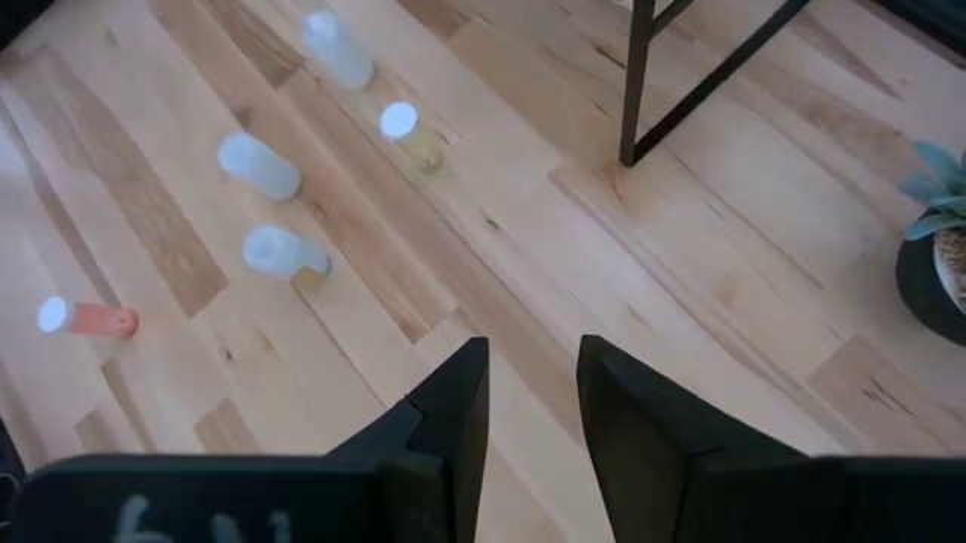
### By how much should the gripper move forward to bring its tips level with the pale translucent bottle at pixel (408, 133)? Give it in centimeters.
About 24.2 cm

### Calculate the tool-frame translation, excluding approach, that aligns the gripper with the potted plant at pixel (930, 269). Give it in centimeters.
22.1 cm to the right, then 3.0 cm down

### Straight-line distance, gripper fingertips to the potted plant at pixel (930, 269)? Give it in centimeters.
About 26.5 cm

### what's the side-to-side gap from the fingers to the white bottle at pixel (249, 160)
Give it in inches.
7.3 in to the left

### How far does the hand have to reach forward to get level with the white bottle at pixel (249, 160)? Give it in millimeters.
About 263 mm

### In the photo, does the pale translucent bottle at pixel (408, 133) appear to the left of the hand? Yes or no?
Yes

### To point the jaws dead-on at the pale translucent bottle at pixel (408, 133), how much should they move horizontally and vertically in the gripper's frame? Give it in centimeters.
6.5 cm to the left, then 3.0 cm up

